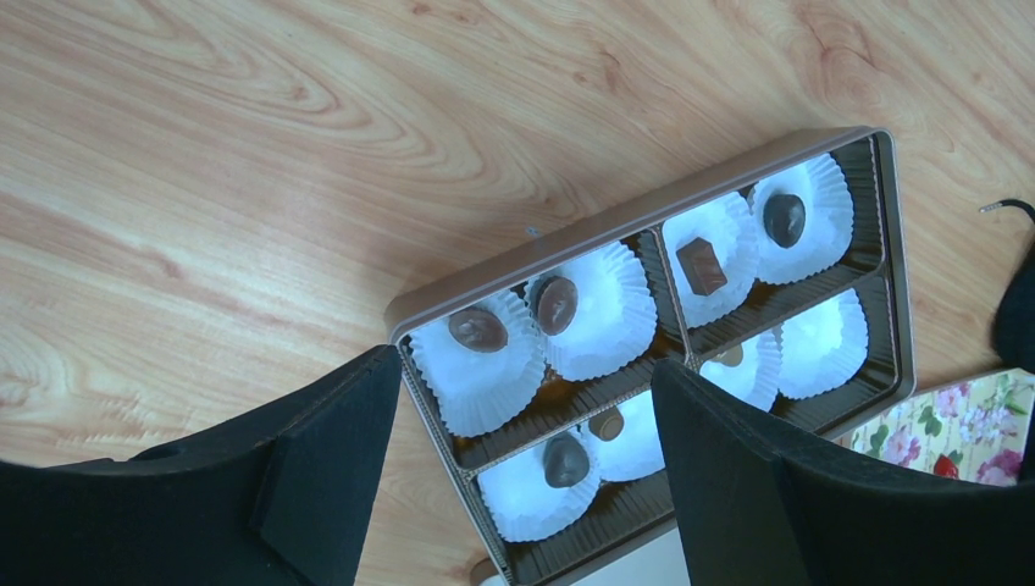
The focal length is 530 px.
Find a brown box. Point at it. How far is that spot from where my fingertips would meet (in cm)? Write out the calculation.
Where the fingertips would meet: pixel (524, 364), depth ~ 14.9 cm
Brown box: pixel (630, 515), depth ~ 35.8 cm
Ahead = object depth - fingertip depth = 35.8 - 14.9 = 20.9 cm
Right of the fingertips ~ 7.1 cm
Down from the fingertips ~ 13.0 cm
Distance = sqrt(ahead**2 + right**2 + down**2) = sqrt(20.9**2 + 7.1**2 + 13.0**2) = 25.6 cm
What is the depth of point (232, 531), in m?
0.067
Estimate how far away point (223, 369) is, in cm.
29.4
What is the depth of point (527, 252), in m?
0.306
